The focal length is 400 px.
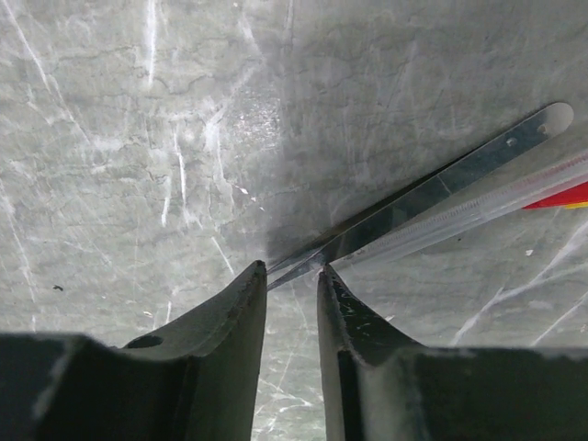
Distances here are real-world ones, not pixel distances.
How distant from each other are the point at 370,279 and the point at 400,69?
0.082m

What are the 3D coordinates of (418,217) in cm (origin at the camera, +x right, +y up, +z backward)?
(4.2, 0.1, -13.3)

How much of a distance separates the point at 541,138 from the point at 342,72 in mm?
59

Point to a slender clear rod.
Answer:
(563, 173)

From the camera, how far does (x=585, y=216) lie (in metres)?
0.122

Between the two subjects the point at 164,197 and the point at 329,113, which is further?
the point at 164,197

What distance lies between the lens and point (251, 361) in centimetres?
10.5

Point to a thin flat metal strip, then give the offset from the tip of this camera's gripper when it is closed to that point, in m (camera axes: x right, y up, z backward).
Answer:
[435,189], offset (0.046, 0.028, 0.025)

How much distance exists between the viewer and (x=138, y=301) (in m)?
0.192

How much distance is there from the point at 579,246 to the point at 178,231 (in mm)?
144

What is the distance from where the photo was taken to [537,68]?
98 millimetres

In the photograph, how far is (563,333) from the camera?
15.7cm

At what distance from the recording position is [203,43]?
110mm

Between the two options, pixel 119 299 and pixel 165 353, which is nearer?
pixel 165 353

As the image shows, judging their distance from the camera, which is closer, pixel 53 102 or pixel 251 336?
pixel 251 336

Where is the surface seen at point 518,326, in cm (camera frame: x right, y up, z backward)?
(9.3, -4.4, -15.9)

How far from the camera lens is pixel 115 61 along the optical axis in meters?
0.117

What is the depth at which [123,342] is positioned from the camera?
0.219m

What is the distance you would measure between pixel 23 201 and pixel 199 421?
0.143 metres
